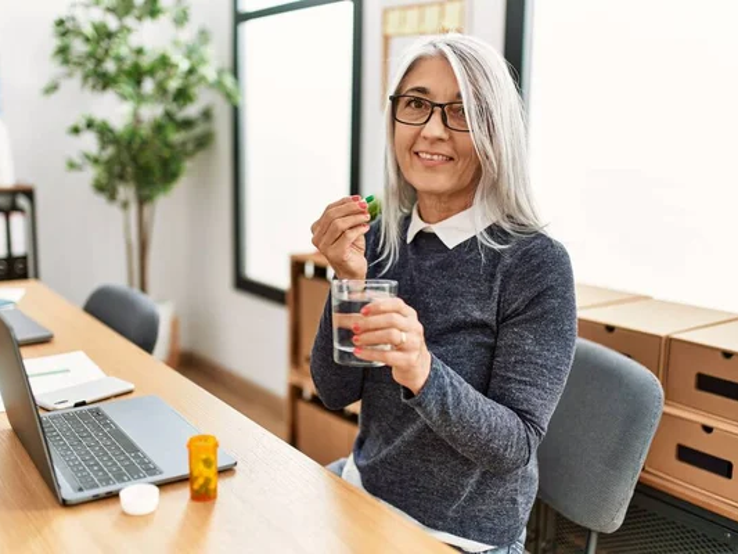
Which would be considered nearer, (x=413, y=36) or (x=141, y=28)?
(x=413, y=36)

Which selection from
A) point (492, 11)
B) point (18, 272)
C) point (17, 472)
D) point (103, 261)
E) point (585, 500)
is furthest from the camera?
point (103, 261)

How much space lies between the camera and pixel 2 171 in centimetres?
353

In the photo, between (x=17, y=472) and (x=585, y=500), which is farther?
(x=585, y=500)

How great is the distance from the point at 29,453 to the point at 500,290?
0.80m

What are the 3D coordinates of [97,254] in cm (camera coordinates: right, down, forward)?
(-135, -11, 420)

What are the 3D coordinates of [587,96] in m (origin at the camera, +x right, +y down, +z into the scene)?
(0.63, -0.52, 2.46)

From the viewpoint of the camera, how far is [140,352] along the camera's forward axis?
1912 millimetres

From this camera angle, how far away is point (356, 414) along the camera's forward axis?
2707 millimetres

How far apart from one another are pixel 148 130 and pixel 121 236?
29.7 inches

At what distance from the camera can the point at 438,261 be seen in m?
1.49

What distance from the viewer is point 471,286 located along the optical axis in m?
1.44

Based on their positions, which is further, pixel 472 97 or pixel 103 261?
pixel 103 261

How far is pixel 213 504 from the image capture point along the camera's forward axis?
1175 millimetres

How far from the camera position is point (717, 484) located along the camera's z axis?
173 centimetres

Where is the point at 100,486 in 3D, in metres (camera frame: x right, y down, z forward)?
(-0.38, 0.30, 1.19)

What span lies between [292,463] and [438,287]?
39 centimetres

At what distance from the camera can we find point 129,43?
12.5 feet

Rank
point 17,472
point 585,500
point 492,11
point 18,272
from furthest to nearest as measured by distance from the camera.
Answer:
1. point 18,272
2. point 492,11
3. point 585,500
4. point 17,472

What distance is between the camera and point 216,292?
14.2 feet

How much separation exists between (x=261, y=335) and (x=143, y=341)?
70.2 inches

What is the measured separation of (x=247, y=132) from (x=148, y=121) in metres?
0.45

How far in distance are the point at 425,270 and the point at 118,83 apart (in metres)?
2.45
